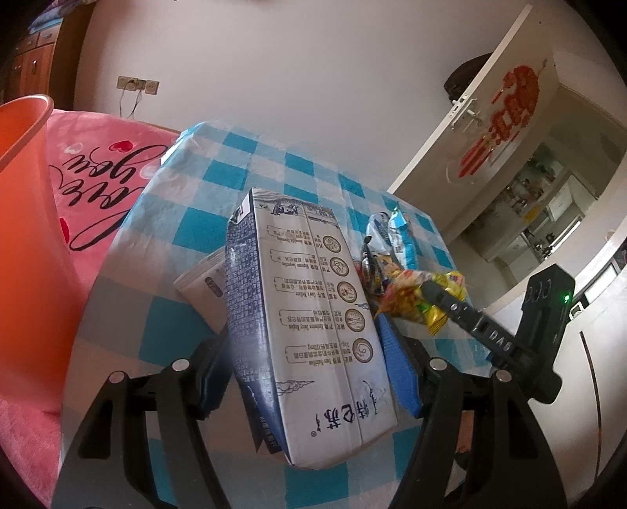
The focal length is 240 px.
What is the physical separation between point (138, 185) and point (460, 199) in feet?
5.753

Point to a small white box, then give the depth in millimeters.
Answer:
(204, 286), 182 millimeters

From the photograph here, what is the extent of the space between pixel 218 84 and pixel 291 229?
4.745ft

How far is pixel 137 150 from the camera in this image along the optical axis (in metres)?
0.388

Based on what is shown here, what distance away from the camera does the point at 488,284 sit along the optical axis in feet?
9.187

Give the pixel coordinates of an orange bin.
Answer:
[24, 157]

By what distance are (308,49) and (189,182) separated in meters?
1.227

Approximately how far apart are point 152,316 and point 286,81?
4.527ft

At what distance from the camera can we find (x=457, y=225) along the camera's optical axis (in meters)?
1.717

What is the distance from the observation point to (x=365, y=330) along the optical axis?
0.100 metres

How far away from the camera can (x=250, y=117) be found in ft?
4.065

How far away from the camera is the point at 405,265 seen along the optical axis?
0.334m

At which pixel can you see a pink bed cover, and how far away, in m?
(110, 184), 0.310 m

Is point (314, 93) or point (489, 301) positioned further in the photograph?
point (489, 301)

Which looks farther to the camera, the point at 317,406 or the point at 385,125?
the point at 385,125

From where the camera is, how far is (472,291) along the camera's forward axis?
2.466 meters

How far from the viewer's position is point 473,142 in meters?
0.997

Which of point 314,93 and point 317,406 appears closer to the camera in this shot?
point 317,406

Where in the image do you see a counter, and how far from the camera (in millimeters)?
(220, 184), 285 millimeters

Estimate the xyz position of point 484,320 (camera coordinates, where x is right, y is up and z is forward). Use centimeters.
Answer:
(13.3, -4.9, 14.3)

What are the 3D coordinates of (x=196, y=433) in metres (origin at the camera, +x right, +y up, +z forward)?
(-0.032, -0.050, 0.048)
